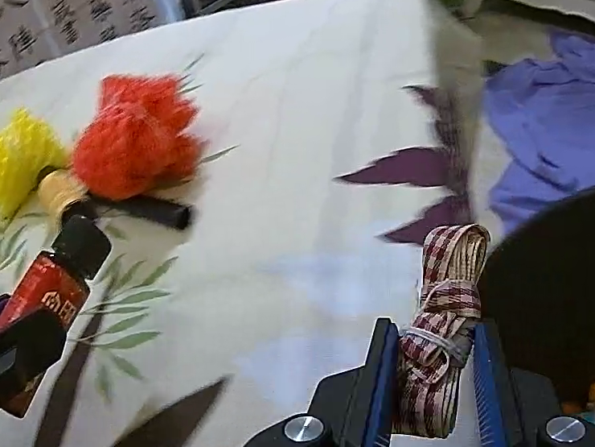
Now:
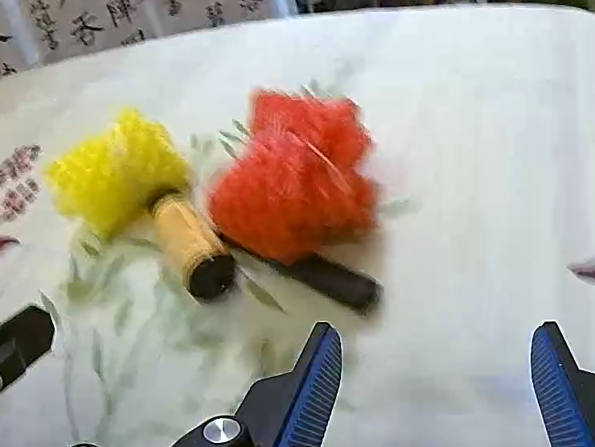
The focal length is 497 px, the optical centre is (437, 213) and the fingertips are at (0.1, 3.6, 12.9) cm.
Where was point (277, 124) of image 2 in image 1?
[114, 99]
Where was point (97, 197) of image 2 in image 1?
out of view
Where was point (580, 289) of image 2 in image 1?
[344, 192]
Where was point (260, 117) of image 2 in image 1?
[104, 96]
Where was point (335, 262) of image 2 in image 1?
[163, 198]
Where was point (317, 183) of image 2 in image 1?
[142, 139]
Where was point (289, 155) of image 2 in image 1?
[119, 119]
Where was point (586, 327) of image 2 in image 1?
[341, 219]
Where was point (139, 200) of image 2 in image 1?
[31, 181]
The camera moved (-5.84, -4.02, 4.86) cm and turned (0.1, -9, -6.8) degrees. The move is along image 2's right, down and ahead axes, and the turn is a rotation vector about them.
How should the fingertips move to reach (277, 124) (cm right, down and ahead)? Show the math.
Match in image 1: (114, 99)
Lens distortion: too large to triangulate
Depth by eye ≈ 17.5 cm
Right of the camera ≈ -5.9 cm
Down from the camera ≈ -3.3 cm
From the fingertips = (right, down, depth) − fingertips = (-5.9, -3.3, 17.5) − (0.1, 3.6, 12.9) = (-6.0, -6.9, 4.6) cm
Would the fingertips close on that exact spot? no
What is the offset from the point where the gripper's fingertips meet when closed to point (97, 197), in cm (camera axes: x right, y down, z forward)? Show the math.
Match in image 1: out of view, so can't triangulate
Depth by eye ≈ 20.2 cm
Right of the camera ≈ -16.7 cm
Down from the camera ≈ -0.8 cm
From the fingertips = (right, down, depth) − fingertips = (-16.7, -0.8, 20.2) − (0.1, 3.6, 12.9) = (-16.8, -4.4, 7.3) cm
Would the fingertips close on that exact spot? no
